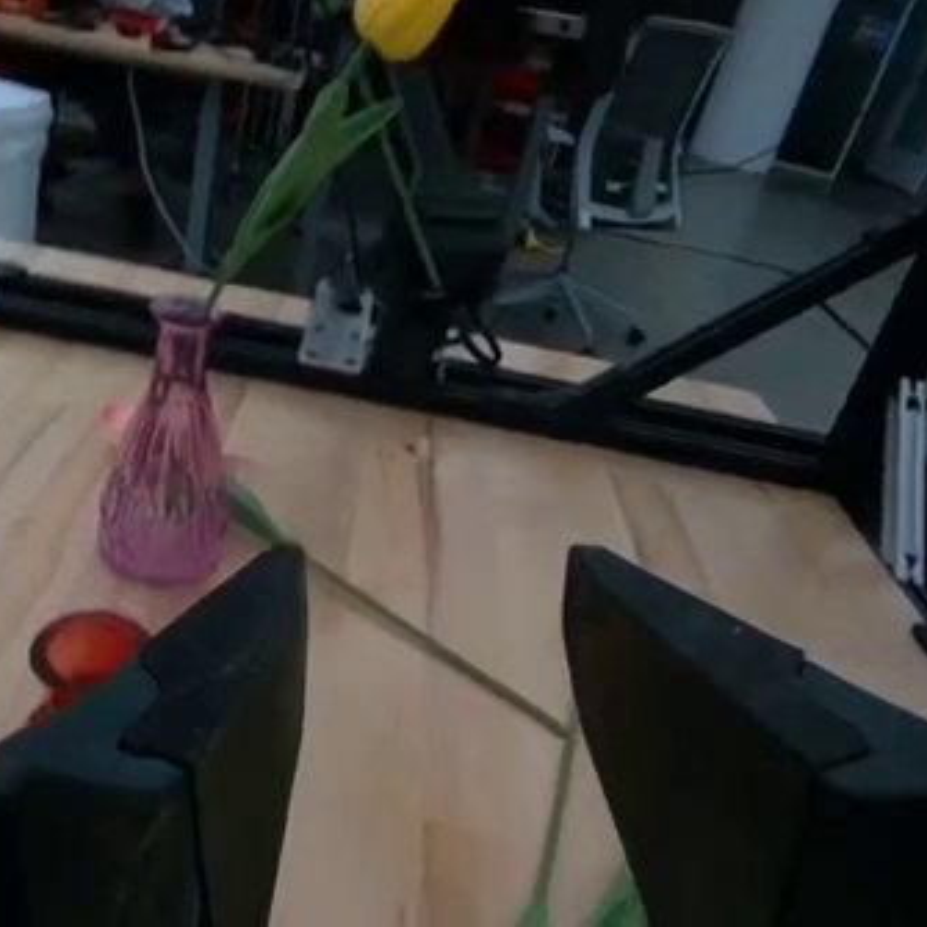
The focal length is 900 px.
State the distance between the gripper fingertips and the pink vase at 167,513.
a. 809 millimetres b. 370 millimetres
b.
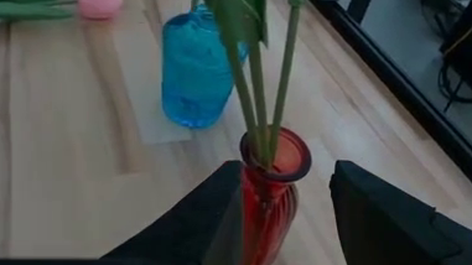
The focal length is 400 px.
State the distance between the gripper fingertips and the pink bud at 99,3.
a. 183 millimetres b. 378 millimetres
b.
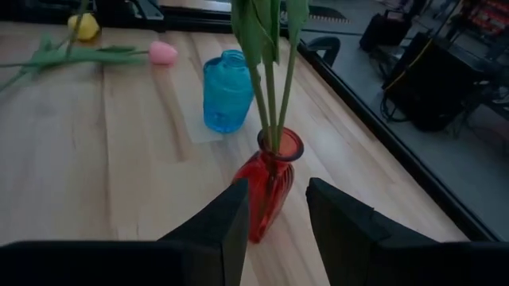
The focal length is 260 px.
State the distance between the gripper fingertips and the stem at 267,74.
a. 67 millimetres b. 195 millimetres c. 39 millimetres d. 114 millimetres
a.
